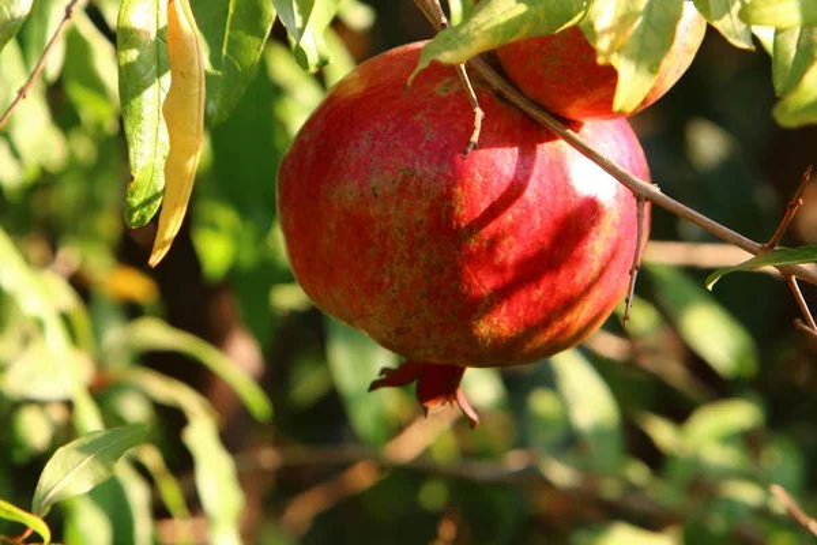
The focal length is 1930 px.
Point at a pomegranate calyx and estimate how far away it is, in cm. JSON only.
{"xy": [430, 386], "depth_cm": 47.7}
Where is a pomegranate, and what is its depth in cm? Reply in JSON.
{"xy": [452, 224], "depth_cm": 42.0}
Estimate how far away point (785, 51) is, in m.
0.392
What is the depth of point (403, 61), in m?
0.450
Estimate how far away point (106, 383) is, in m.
0.712
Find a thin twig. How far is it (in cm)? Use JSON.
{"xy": [635, 258], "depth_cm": 41.2}
